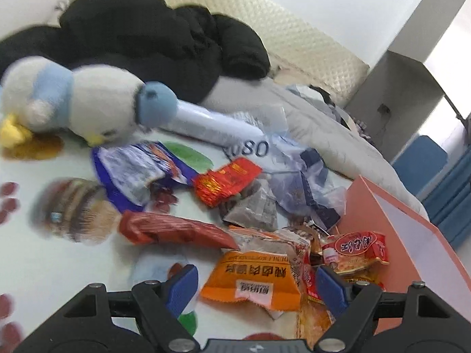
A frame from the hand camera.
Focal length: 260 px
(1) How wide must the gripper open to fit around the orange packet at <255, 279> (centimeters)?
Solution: 5.0
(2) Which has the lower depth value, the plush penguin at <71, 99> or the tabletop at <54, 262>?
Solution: tabletop
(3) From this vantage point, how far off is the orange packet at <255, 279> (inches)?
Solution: 9.4
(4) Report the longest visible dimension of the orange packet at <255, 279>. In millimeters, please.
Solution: 86
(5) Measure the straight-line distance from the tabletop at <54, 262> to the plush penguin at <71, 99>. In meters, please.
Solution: 0.193
